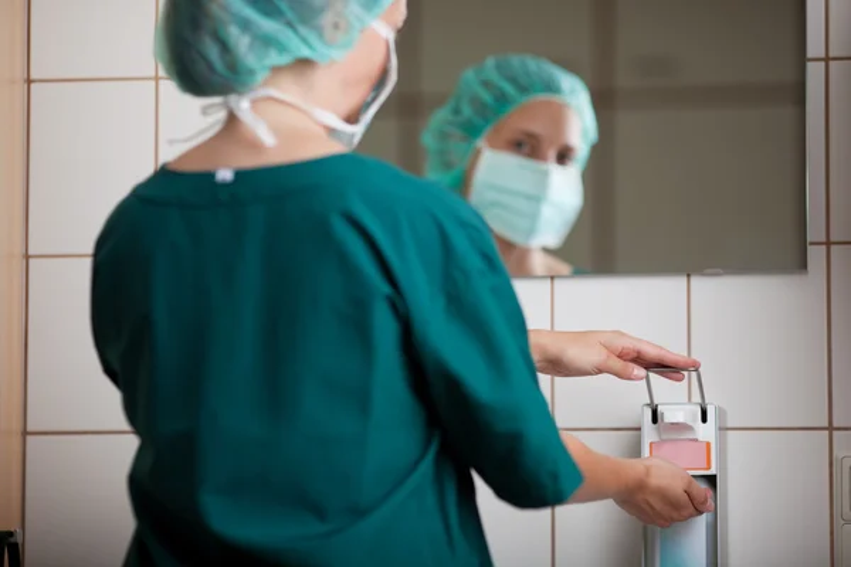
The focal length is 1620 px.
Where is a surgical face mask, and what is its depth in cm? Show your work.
Pixel: (316, 114)
Opposite edges: (183, 139), (393, 85)
Size in pixels = √((393 − 183)² + (139 − 85)²) = 217 px
True size ≈ 18.5 cm
Distance from the camera = focal length × true size / size in pixels = 1620 × 18.5 / 217 = 138.1 cm
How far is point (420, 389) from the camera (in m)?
1.321
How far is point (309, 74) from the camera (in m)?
1.362
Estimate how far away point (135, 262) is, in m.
1.326
